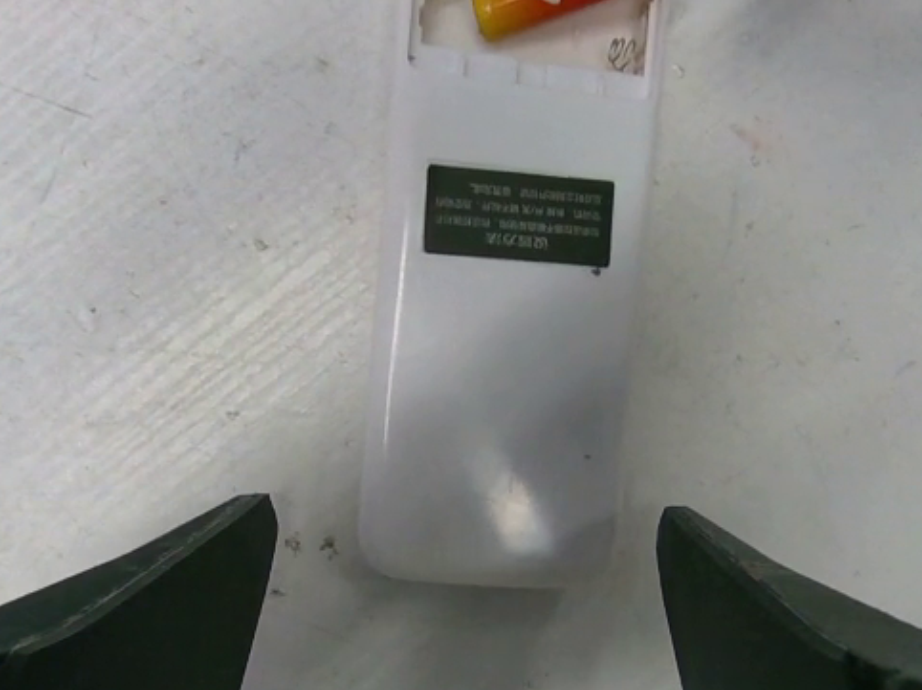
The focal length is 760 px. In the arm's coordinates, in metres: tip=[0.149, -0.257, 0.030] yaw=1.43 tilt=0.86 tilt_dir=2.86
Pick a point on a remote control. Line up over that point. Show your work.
Remote control: at (502, 406)
Spot straight below the gripper: (462, 519)
Gap right in the picture ≈ 0.007 m
Gap up in the picture ≈ 0.022 m
Picture right, in the arm's axes = (cos(yaw), sin(yaw)) = (cos(1.43), sin(1.43)) = (0.140, 0.990)
Picture up, in the arm's axes = (-sin(yaw), cos(yaw)) = (-0.990, 0.140)
Move = gap right × picture right + gap up × picture up = 0.007 × (0.140, 0.990) + 0.022 × (-0.990, 0.140) = (-0.021, 0.010) m
New position = tip + move = (0.149, -0.257) + (-0.021, 0.010) = (0.128, -0.247) m
Distance to move = √((-0.021)² + 0.010²) = 0.023 m
Lined up before moving (within 0.02 m)? 0.023 ≥ 0.02, so no
